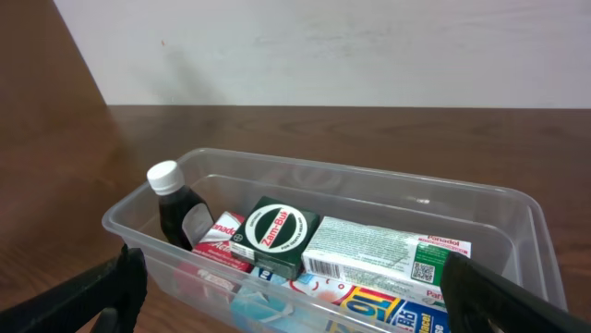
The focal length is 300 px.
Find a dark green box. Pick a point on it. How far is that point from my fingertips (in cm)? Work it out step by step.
Where the fingertips would meet: pixel (292, 275), depth ~ 9.5 cm
Dark green box: pixel (271, 237), depth ~ 26.3 cm
Forward = object depth - fingertip depth = 26.3 - 9.5 = 16.8 cm
Right of the fingertips ~ -1.8 cm
Down from the fingertips ~ 2.8 cm
Distance = sqrt(forward**2 + right**2 + down**2) = sqrt(16.8**2 + (-1.8)**2 + 2.8**2) = 17.1 cm
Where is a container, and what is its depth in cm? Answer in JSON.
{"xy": [487, 215], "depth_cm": 22.2}
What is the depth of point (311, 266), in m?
0.245
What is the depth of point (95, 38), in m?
0.830
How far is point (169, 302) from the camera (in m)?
0.290
